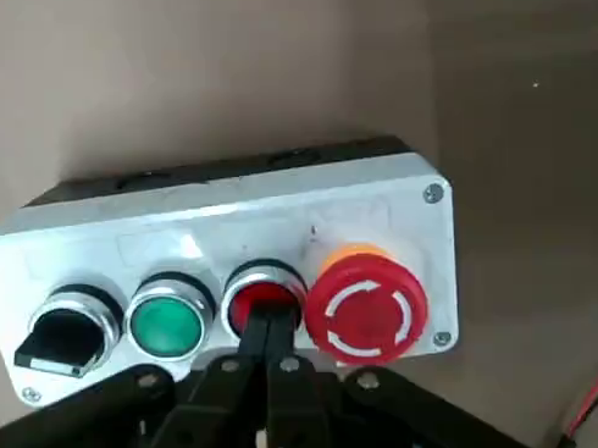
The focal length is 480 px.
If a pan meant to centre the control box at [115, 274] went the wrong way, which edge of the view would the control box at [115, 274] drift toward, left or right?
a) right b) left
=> b
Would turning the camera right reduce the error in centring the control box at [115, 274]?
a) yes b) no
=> b
